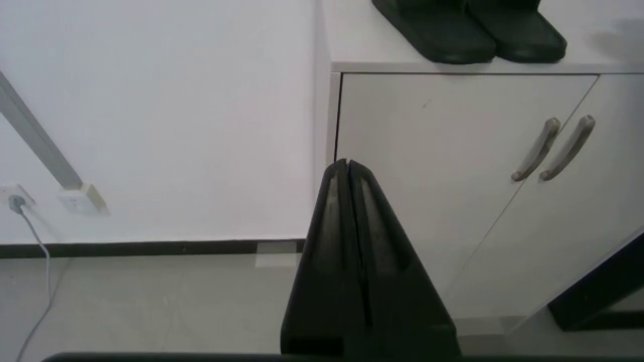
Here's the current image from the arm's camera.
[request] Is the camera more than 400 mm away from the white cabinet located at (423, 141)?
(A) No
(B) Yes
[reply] A
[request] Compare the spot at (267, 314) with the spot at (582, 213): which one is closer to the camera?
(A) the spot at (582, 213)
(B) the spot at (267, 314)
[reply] A
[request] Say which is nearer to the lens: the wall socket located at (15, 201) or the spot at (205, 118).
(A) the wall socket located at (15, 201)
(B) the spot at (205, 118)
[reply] B
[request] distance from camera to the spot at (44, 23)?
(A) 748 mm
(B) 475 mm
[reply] B
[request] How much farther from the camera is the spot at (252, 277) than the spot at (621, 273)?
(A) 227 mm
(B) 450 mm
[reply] A
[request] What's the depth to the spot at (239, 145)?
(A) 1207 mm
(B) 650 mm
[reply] B
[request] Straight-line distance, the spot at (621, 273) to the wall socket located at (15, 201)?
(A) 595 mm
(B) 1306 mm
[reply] B
